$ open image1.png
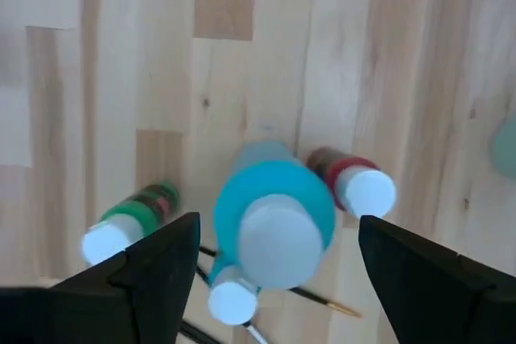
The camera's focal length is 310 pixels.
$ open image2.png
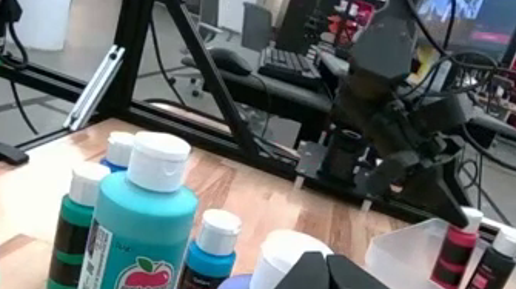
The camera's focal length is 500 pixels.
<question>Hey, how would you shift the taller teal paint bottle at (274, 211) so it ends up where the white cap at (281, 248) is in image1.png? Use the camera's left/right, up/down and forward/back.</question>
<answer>0.002 m right; 0.012 m down; 0.002 m forward</answer>
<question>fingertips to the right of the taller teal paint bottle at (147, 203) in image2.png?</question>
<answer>yes</answer>
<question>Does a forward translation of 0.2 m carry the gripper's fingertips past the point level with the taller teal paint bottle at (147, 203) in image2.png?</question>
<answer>yes</answer>
